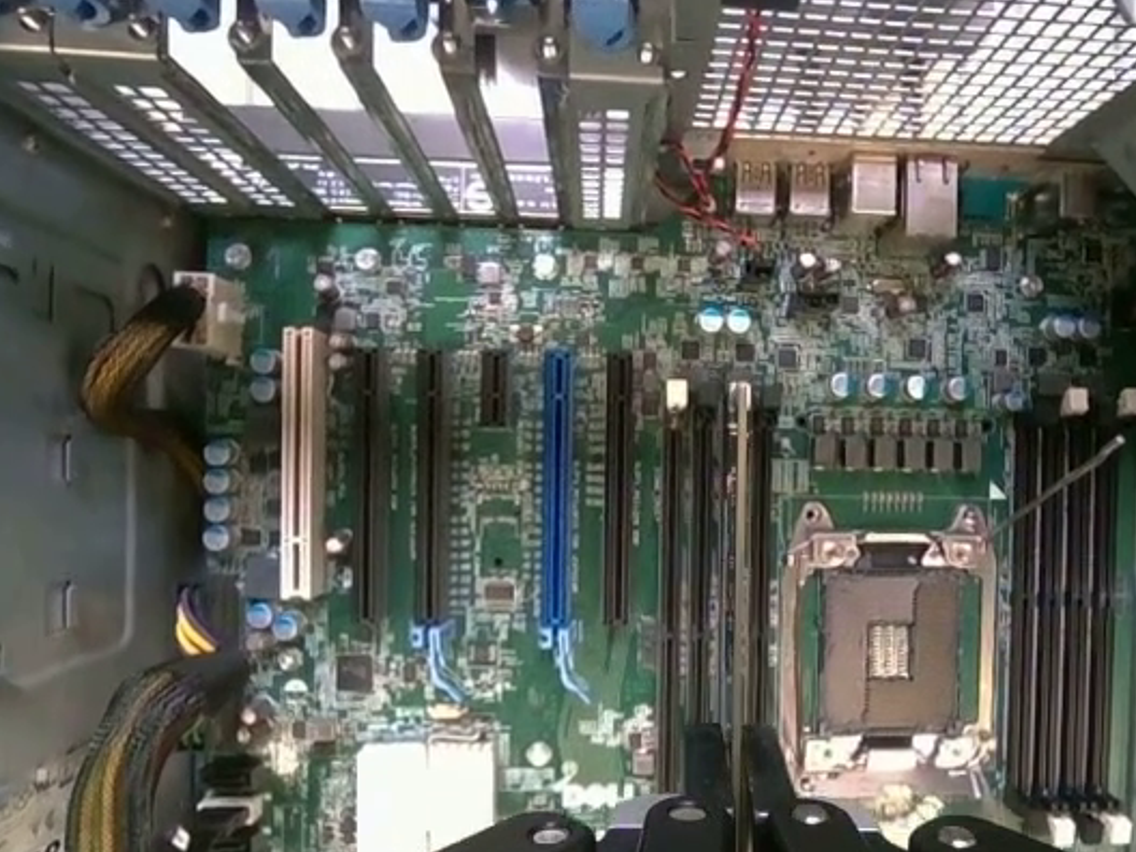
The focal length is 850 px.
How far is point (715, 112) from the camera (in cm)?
24.1
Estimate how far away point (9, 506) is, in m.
0.198
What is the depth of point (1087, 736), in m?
0.303
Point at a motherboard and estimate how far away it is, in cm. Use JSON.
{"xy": [560, 498], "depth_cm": 27.9}
